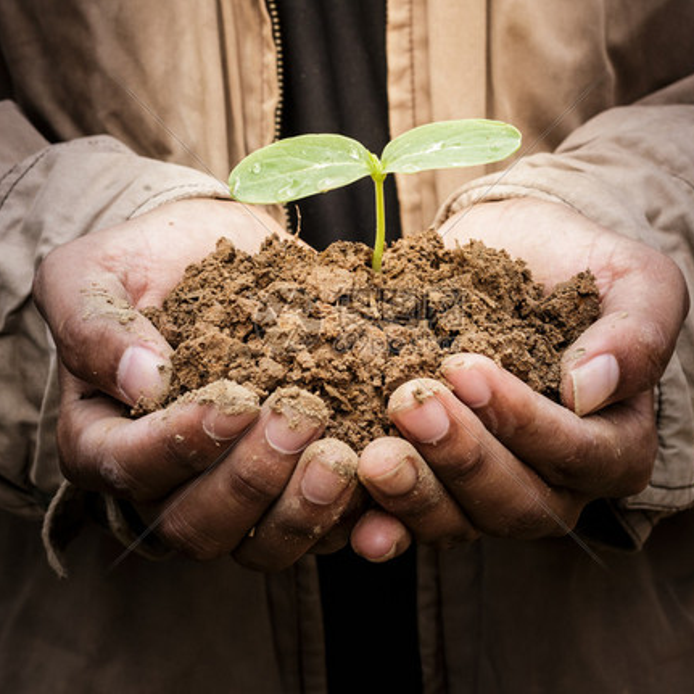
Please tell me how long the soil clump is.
13.2 centimetres

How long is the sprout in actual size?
9.2 centimetres

